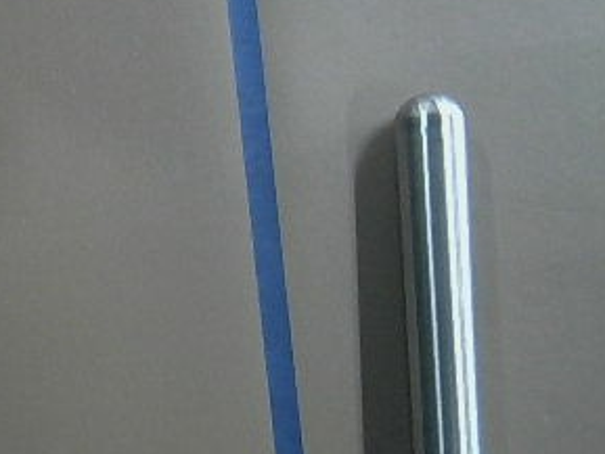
Query: How far away does the point at (168, 250) sit from the point where this was shot, in millimeters? Return JSON.
Result: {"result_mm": 336}
Query: how about the point at (539, 114), is it farther than 220 mm from the camera
Return JSON.
Result: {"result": true}
Query: How far is the point at (128, 273) from me, looking through this camera, in millimeters? Return JSON.
Result: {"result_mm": 333}
Query: How far is the point at (539, 114) to the point at (107, 237), in millimeters? Return JSON.
Result: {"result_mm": 156}
Query: Report the depth value at the point at (105, 168). Use millimeters. Return JSON.
Result: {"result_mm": 332}
